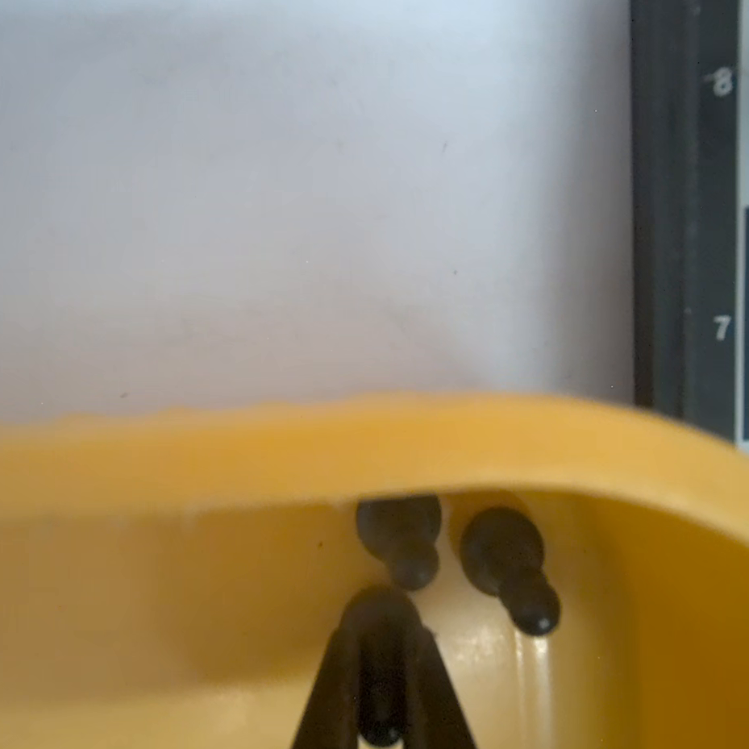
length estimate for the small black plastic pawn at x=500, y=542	0.8 inches
